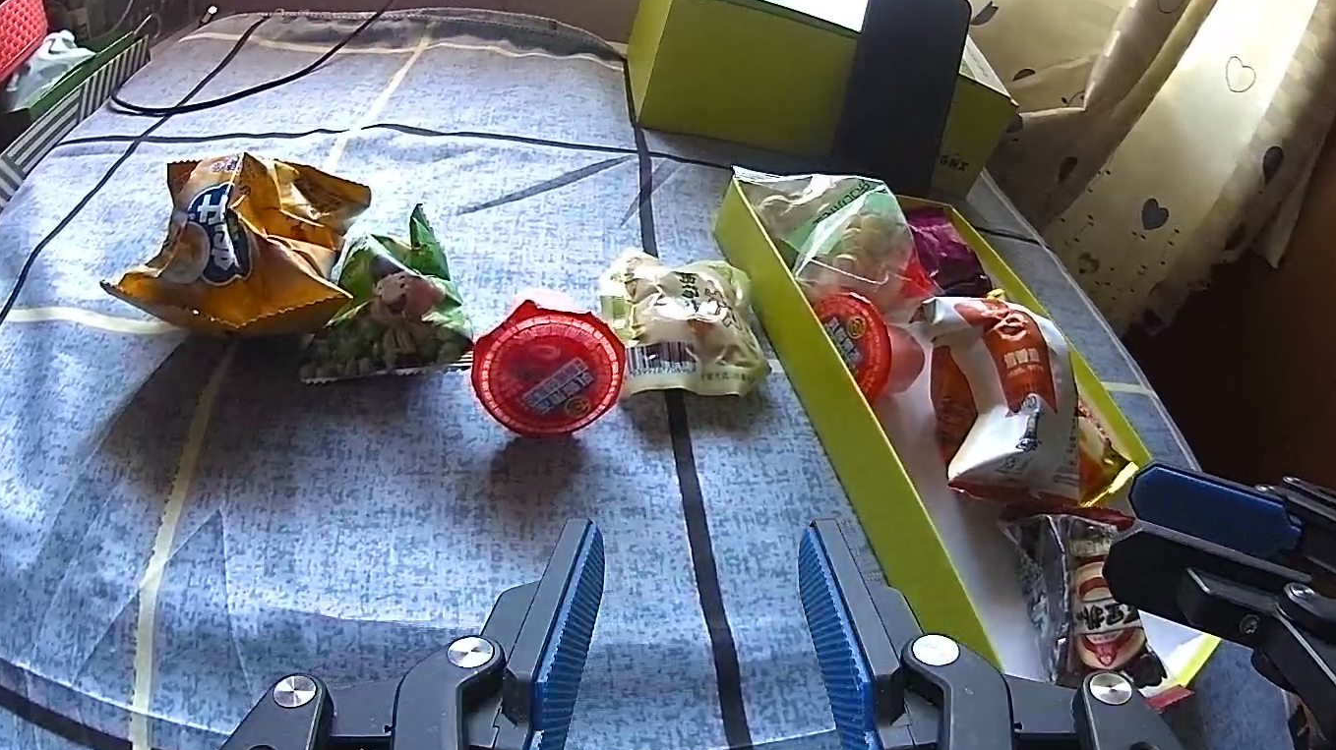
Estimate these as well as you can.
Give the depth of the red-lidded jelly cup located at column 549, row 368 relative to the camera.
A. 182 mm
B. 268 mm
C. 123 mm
A
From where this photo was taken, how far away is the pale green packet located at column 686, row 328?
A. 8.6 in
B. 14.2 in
A
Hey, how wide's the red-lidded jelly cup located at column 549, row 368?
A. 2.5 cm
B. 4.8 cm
B
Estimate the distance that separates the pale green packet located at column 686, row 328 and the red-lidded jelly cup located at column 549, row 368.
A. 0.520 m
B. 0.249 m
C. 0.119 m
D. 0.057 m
D
